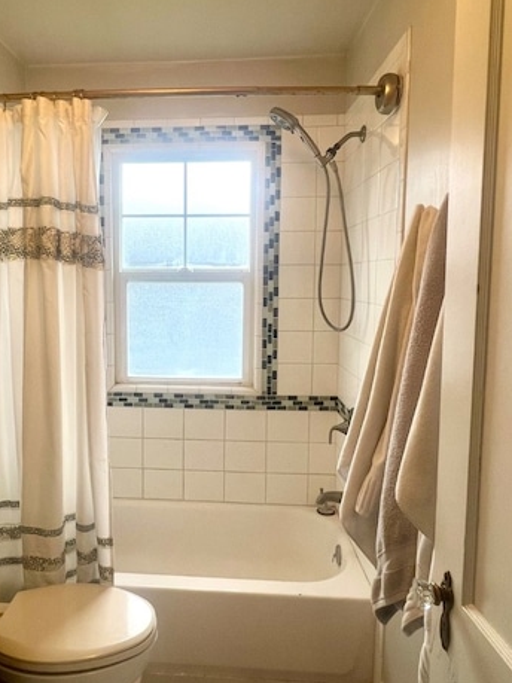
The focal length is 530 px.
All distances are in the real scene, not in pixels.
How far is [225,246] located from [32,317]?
47.6 inches

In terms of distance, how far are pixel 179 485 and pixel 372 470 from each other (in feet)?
4.91

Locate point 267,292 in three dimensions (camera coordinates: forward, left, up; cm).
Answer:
(261, -3, 24)

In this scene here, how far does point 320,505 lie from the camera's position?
8.27 ft

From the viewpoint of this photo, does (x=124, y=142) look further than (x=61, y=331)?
Yes

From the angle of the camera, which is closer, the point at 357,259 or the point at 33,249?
the point at 33,249

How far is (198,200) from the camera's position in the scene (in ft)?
8.53

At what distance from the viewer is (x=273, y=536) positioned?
8.59 feet

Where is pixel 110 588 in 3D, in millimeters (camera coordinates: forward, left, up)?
(1701, 485, -812)

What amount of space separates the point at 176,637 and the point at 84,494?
654mm

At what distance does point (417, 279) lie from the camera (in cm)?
133

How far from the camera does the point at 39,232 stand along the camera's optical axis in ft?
5.39

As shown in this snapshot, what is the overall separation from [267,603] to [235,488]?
2.44 ft

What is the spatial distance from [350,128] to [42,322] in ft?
5.20

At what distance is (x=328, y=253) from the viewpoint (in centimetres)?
256

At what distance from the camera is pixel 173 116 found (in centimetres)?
247

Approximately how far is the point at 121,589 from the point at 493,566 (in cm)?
129

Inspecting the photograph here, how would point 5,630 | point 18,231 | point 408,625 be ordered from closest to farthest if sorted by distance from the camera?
point 408,625 → point 5,630 → point 18,231

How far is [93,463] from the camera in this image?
69.8 inches

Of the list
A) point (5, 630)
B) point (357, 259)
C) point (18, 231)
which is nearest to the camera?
point (5, 630)

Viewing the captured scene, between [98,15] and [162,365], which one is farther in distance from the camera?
[162,365]

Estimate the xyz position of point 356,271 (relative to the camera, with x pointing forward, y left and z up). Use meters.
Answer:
(2.35, -0.41, 0.30)

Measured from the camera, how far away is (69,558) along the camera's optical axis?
1.80m
